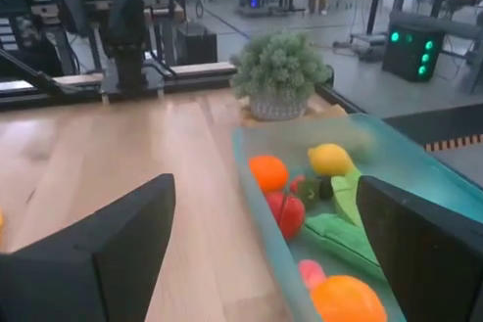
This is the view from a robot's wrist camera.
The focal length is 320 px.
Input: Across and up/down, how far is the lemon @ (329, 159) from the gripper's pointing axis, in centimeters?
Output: right: 10.4 and down: 9.5
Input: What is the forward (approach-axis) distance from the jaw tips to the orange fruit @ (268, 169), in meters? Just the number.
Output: 0.233
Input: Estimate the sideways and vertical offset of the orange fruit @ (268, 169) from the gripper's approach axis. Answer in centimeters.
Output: right: 2.9 and down: 9.9
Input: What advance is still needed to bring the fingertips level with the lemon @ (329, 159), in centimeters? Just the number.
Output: 25.4
